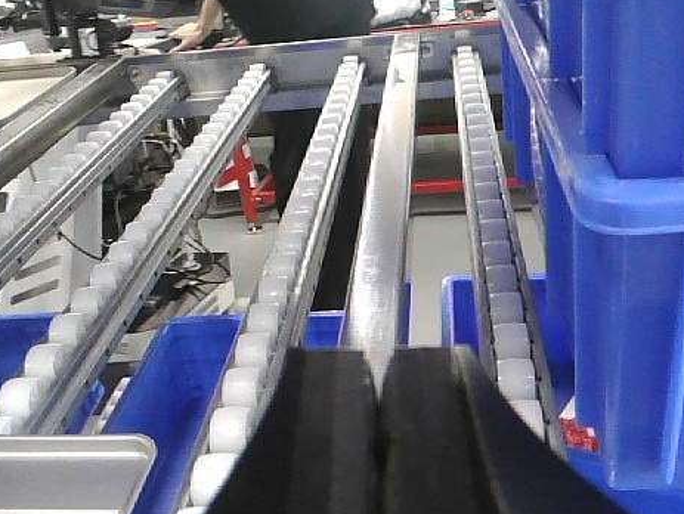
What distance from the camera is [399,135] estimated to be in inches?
30.88

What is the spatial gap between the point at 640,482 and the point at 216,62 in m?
1.04

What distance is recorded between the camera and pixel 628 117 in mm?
267

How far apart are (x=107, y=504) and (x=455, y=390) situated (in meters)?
0.34

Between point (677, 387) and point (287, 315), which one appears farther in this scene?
point (287, 315)

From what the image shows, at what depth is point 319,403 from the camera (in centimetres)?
9.8

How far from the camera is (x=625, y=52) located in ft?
0.84

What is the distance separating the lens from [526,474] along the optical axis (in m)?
0.08

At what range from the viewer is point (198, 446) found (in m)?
0.44

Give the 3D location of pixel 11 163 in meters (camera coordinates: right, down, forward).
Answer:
(-0.387, -0.111, 0.862)

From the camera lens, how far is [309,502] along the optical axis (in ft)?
0.26

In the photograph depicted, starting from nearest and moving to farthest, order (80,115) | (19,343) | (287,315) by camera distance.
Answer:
(287,315), (80,115), (19,343)

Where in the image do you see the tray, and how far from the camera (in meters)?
(16, 501), 0.404 meters

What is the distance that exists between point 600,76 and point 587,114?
18 millimetres

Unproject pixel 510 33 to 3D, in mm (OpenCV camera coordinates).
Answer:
(126, -168, 530)

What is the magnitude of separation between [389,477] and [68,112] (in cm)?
104.6

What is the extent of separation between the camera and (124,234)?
0.69 meters

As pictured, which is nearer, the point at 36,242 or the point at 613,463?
the point at 613,463
